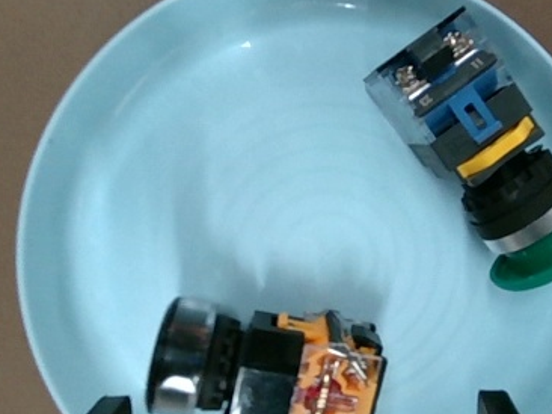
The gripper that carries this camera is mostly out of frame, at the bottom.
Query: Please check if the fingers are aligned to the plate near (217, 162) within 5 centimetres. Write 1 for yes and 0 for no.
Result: 0
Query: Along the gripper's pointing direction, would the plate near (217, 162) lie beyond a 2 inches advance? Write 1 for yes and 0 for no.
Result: 0
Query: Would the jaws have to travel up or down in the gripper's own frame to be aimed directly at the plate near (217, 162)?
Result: up
